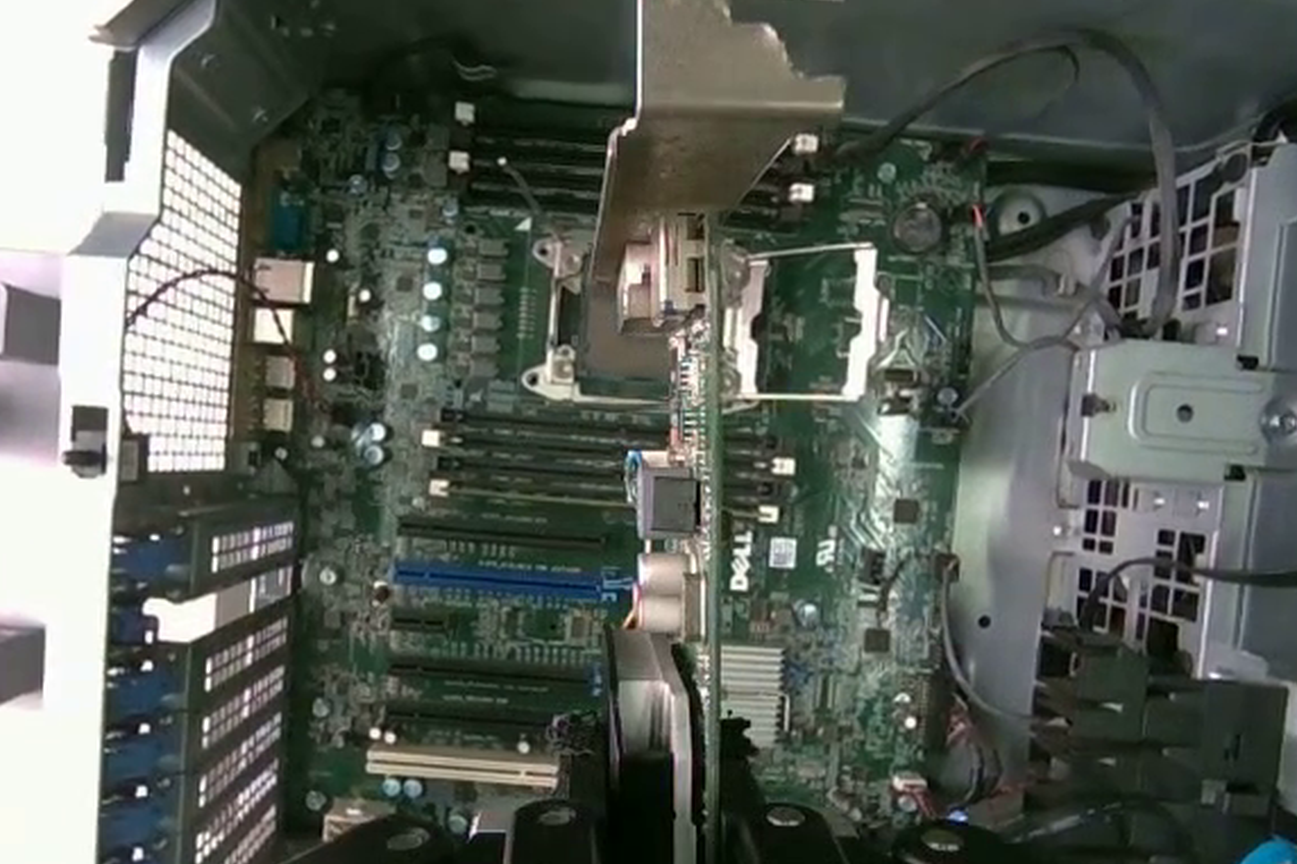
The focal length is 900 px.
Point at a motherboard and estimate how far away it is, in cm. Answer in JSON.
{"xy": [465, 418], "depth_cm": 38.5}
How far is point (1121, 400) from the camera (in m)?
0.313
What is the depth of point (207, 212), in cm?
31.7
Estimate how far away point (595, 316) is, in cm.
38.6
